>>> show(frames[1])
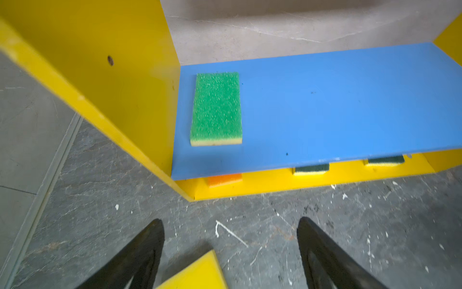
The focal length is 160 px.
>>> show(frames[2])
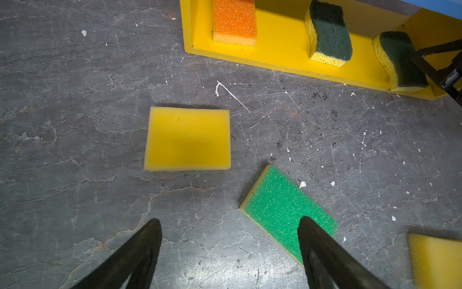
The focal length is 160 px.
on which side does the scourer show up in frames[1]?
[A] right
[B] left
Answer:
[A]
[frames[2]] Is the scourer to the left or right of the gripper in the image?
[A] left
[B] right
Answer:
[B]
